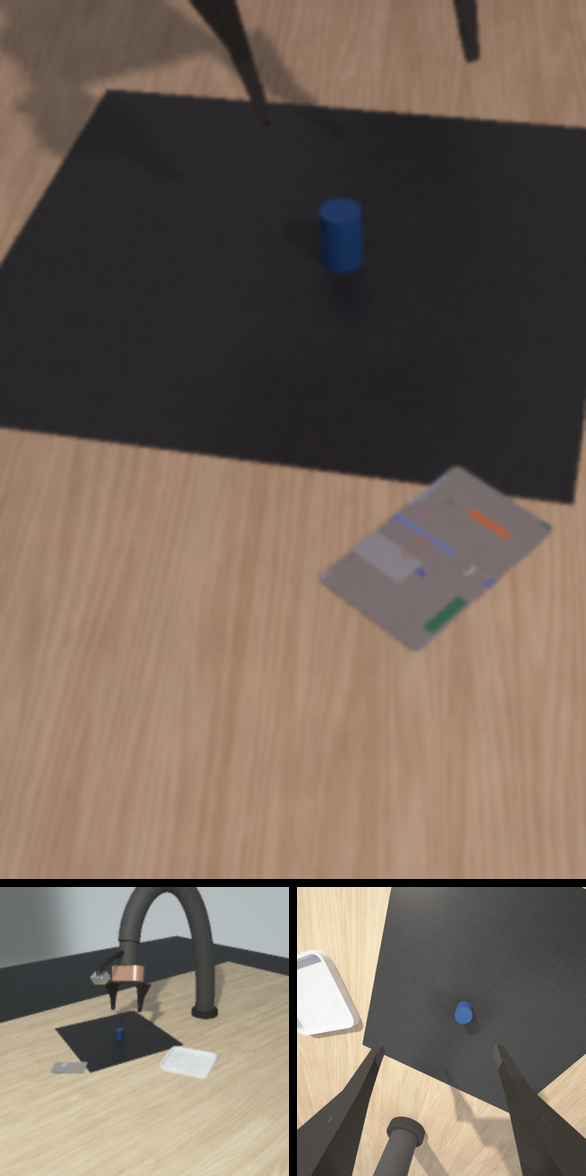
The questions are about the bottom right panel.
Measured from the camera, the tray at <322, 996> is 22 centimeters away.
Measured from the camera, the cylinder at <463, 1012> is 16 centimeters away.
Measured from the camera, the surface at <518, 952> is 15 centimeters away.
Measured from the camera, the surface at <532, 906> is 14 centimeters away.
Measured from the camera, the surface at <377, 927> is 17 centimeters away.
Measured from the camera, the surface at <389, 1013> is 22 centimeters away.
